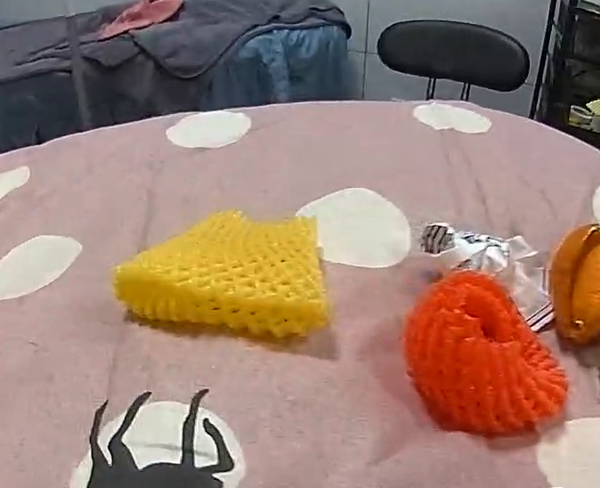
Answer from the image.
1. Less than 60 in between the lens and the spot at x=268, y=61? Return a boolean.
true
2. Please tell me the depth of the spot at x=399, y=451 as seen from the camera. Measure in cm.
19.6 cm
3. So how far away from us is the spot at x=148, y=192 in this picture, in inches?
14.4 in
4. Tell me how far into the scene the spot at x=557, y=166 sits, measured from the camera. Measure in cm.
37.1 cm
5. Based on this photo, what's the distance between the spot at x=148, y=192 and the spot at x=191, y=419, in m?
0.207 m
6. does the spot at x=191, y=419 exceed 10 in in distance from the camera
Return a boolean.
false
